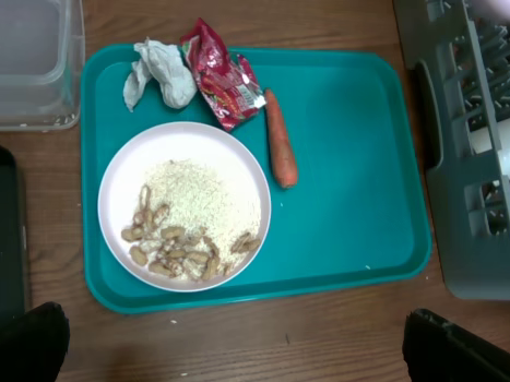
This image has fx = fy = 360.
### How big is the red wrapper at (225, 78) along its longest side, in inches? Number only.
4.8

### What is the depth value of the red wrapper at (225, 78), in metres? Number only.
0.426

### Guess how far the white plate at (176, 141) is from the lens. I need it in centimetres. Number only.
40.3

